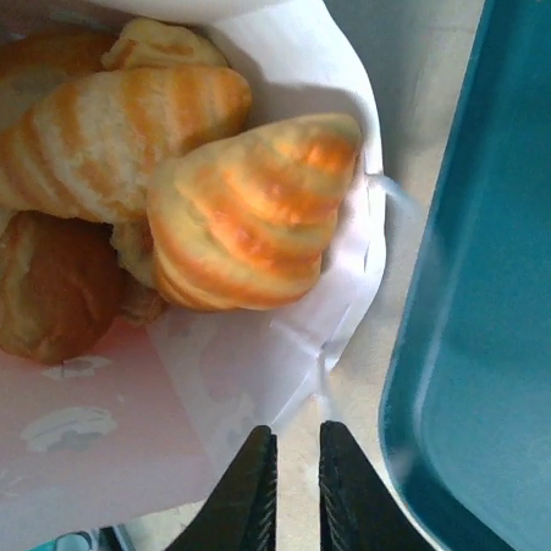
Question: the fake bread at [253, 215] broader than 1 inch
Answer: yep

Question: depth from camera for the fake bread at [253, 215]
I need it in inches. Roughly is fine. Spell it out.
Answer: six inches

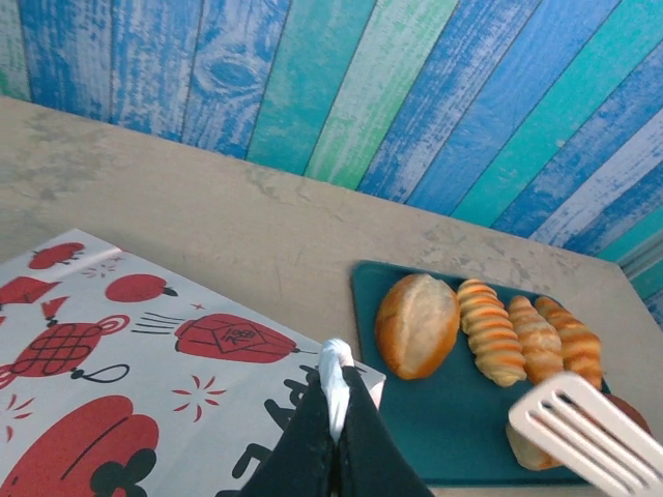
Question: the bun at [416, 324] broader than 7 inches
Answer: nope

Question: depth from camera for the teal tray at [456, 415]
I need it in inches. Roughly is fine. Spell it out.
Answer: eighteen inches

